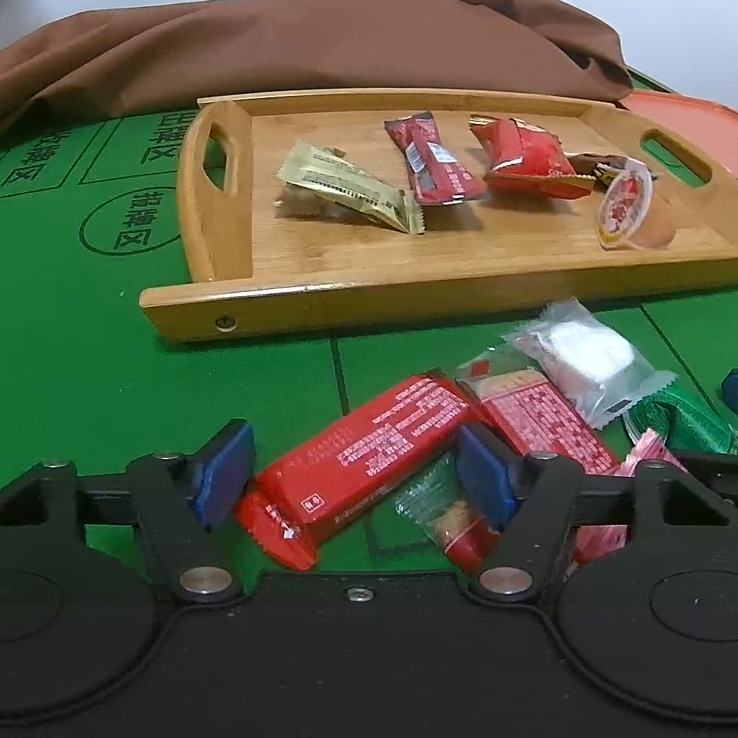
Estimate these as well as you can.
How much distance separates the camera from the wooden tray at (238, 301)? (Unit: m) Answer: Somewhere near 0.192 m.
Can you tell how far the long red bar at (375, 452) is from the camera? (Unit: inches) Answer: 6.0 in or so.
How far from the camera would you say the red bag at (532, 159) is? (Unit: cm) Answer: It's roughly 27.1 cm from the lens.
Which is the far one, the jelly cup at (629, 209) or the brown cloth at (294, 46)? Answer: The brown cloth is more distant.
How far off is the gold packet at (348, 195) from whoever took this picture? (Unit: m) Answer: Somewhere near 0.254 m.
